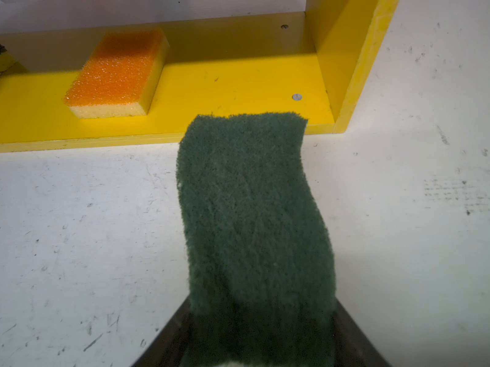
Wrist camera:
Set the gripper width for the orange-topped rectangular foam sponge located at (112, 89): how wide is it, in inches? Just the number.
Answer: 3.1
